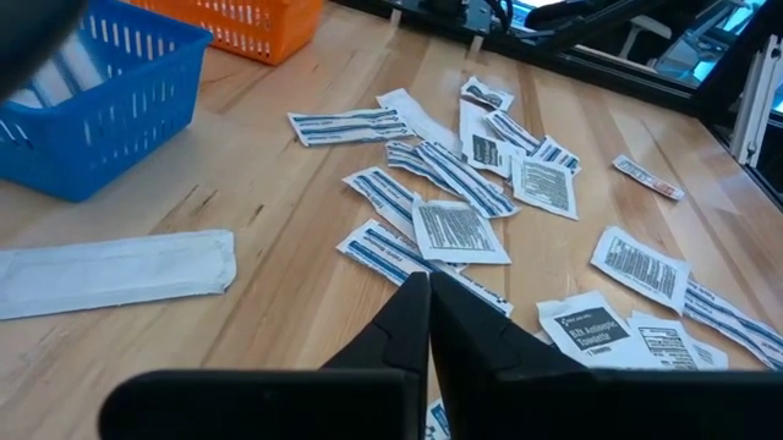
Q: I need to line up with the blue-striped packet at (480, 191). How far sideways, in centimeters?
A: 4.8cm right
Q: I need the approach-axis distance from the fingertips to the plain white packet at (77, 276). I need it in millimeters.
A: 47mm
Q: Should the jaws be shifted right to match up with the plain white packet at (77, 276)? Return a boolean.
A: false
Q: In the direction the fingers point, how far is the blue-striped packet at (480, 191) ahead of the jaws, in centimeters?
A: 16.6cm
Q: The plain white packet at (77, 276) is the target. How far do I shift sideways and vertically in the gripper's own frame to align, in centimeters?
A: 14.0cm left, then 2.0cm down
